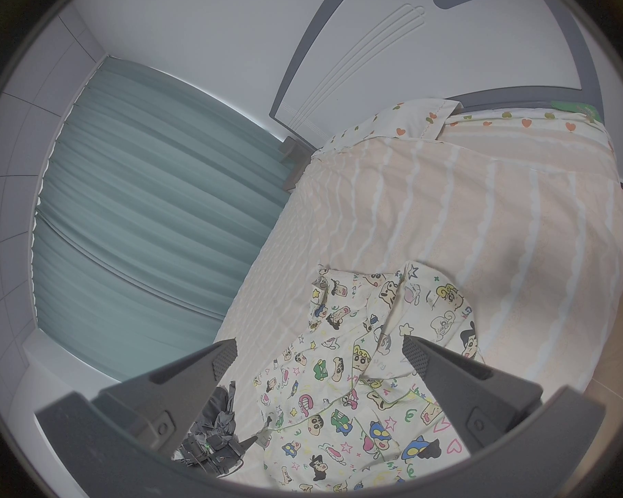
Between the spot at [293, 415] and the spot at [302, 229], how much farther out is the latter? about 47.9 centimeters
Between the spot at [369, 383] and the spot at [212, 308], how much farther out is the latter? about 126.8 centimeters
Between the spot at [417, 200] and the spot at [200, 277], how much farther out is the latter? about 110.1 centimeters
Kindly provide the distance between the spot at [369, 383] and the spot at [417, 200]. about 35.3 centimeters
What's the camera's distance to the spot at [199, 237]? about 135.6 centimeters
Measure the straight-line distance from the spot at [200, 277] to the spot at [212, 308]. about 32.6 centimeters
